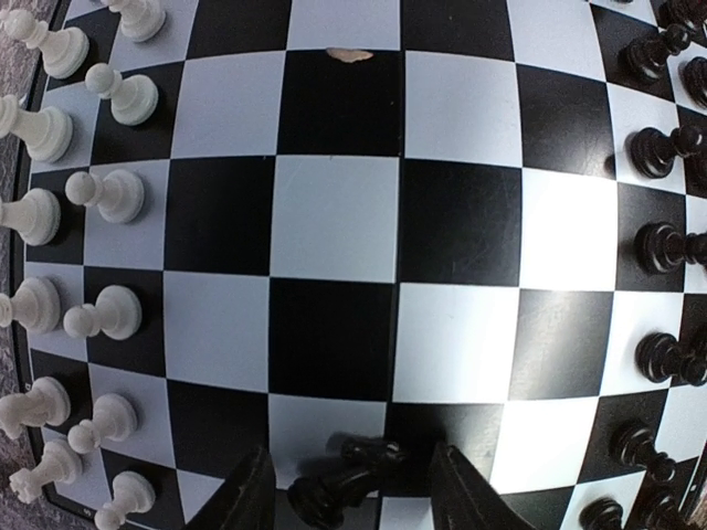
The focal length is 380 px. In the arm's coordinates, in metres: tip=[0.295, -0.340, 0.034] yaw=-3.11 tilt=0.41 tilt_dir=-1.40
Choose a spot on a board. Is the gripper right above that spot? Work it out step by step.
Board: pixel (379, 245)
Going straight down, the gripper lands at: (352, 467)
Error right in the picture ≈ 0.007 m
Error up in the picture ≈ 0.059 m
Picture right, in the arm's axes = (cos(yaw), sin(yaw)) = (cos(-3.11), sin(-3.11)) = (-1.000, -0.032)
Picture up, in the arm's axes = (-sin(yaw), cos(yaw)) = (0.032, -1.000)
Move = error right × picture right + error up × picture up = 0.007 × (-1.000, -0.032) + 0.059 × (0.032, -1.000) = (-0.005, -0.059) m
Target = tip + move = (0.295, -0.340) + (-0.005, -0.059) = (0.290, -0.399) m
Distance to move = √((-0.005)² + (-0.059)²) = 0.059 m
Lined up (within 0.02 m)? 0.059 ≥ 0.02, so no
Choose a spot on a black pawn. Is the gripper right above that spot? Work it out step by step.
Black pawn: pixel (602, 513)
Going straight down, the gripper lands at: (352, 467)
Error right in the picture ≈ 0.083 m
Error up in the picture ≈ -0.030 m
Picture right, in the arm's axes = (cos(yaw), sin(yaw)) = (cos(-3.11), sin(-3.11)) = (-1.000, -0.032)
Picture up, in the arm's axes = (-sin(yaw), cos(yaw)) = (0.032, -1.000)
Move = error right × picture right + error up × picture up = 0.083 × (-1.000, -0.032) + (-0.030) × (0.032, -1.000) = (-0.084, 0.027) m
Target = tip + move = (0.295, -0.340) + (-0.084, 0.027) = (0.211, -0.313) m
Distance to move = √((-0.084)² + 0.027²) = 0.088 m
Lined up (within 0.02 m)? 0.088 ≥ 0.02, so no
